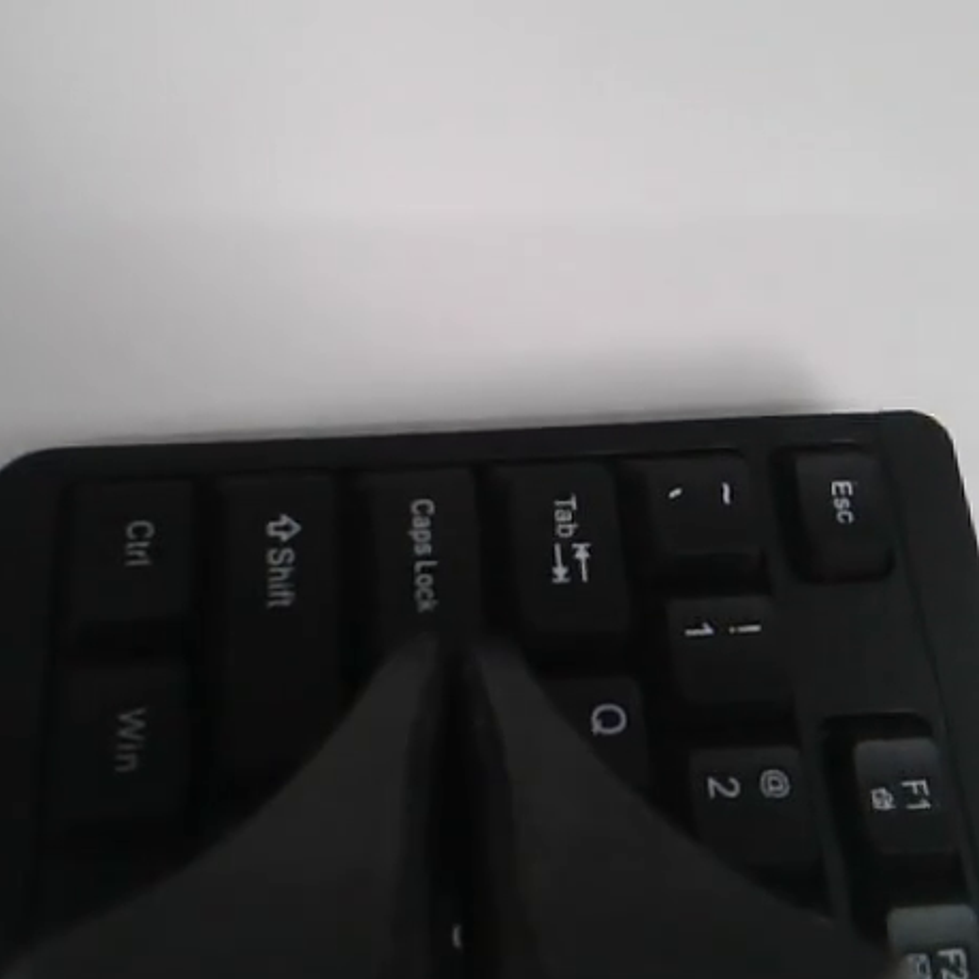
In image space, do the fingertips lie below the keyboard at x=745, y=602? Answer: Yes.
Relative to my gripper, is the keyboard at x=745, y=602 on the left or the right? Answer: Right.
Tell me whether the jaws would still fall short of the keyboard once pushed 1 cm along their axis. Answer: Yes.
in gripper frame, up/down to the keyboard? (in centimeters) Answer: Up 1 cm.
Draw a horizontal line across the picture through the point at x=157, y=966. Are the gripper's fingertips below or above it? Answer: Above.
